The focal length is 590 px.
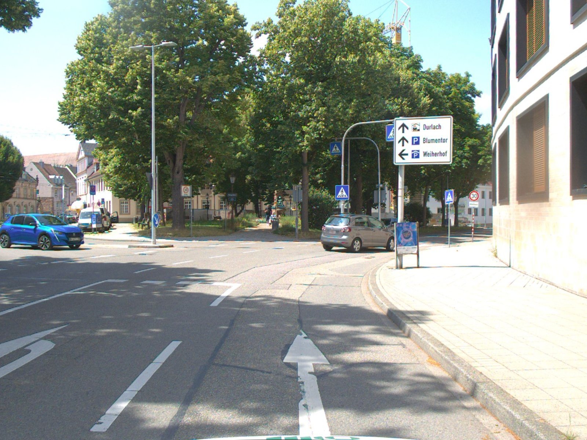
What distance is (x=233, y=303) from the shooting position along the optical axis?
416 inches

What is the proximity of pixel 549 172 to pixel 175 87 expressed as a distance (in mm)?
26143

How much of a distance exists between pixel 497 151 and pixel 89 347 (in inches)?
690

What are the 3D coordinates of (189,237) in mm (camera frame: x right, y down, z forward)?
(-6231, 999, 35495)

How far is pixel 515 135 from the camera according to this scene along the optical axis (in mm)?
16092

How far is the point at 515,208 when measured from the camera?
1612 centimetres

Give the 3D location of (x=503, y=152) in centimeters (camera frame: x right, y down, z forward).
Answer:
(691, -211, 1963)

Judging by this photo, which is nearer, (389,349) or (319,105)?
(389,349)

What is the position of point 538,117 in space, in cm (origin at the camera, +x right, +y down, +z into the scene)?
(580, -231, 1412)

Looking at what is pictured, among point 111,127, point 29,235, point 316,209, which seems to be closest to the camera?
point 29,235

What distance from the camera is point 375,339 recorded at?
7.66 m

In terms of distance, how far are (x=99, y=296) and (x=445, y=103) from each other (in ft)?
194

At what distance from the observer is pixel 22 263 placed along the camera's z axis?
18.1 m

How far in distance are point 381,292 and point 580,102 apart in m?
4.92

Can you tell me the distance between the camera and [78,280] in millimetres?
13859

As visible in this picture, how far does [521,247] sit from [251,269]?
7348mm

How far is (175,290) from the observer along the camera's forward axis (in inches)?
479

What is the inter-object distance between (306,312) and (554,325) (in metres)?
3.67

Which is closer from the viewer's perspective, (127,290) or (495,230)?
(127,290)

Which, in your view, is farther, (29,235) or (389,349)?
(29,235)

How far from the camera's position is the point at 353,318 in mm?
9150

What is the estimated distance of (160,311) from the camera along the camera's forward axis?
9561 millimetres

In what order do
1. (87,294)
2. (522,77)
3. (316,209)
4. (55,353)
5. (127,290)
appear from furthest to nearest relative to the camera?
(316,209)
(522,77)
(127,290)
(87,294)
(55,353)
